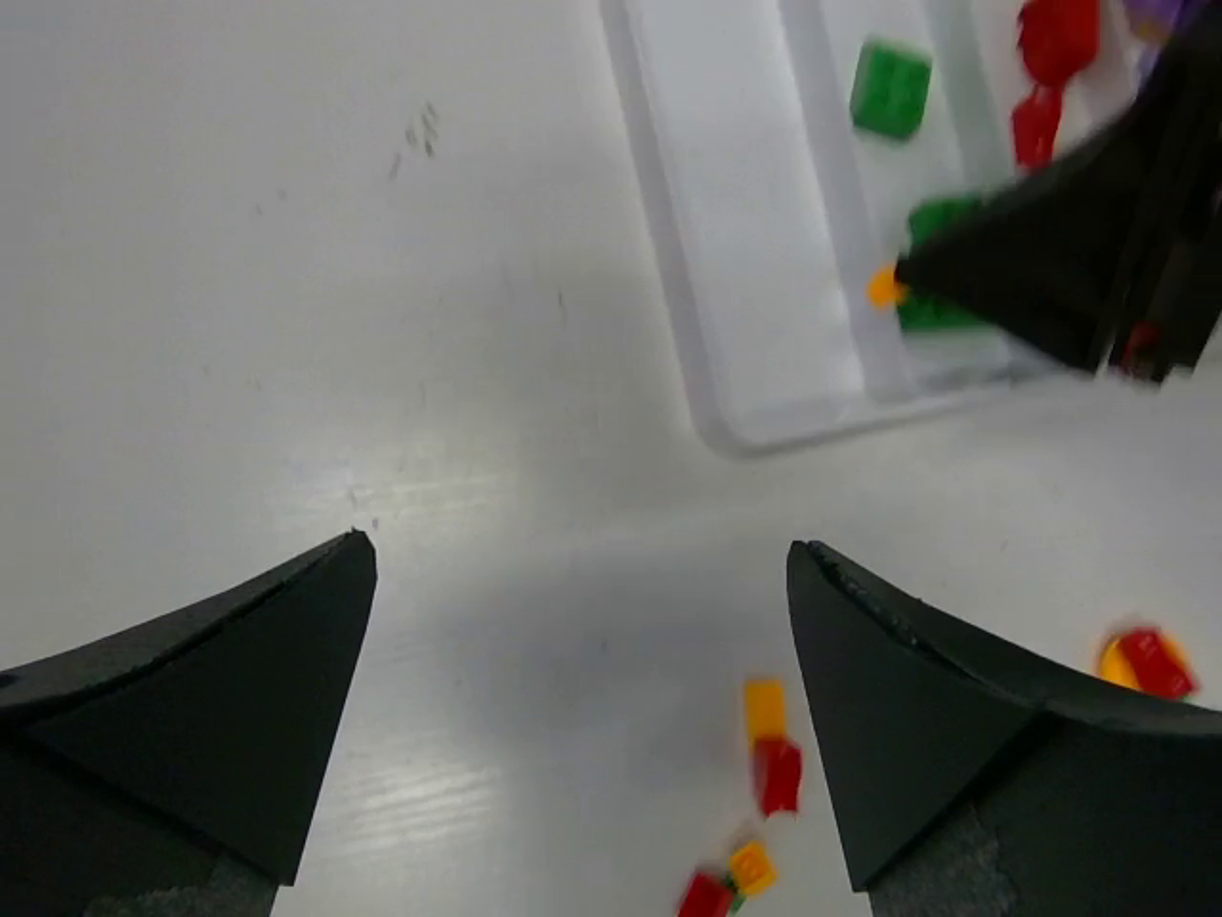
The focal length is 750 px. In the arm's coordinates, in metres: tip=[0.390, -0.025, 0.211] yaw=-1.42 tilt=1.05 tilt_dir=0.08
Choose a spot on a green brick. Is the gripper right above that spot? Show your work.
Green brick: pixel (892, 75)
Where the gripper would land: (543, 570)
Error right in the picture ~ 0.161 m
Error up in the picture ~ 0.243 m
Picture right, in the arm's axes = (cos(yaw), sin(yaw)) = (cos(-1.42), sin(-1.42)) = (0.150, -0.989)
Picture up, in the arm's axes = (-sin(yaw), cos(yaw)) = (0.989, 0.150)
Move = error right * picture right + error up * picture up = 0.161 * (0.150, -0.989) + 0.243 * (0.989, 0.150) = (0.264, -0.123) m
Goal = tip + move = (0.390, -0.025) + (0.264, -0.123) = (0.654, -0.148) m
Distance to move = sqrt(0.264**2 + (-0.123)**2) = 0.291 m
Lined up (within 0.02 m)? 0.291 >= 0.02, so no
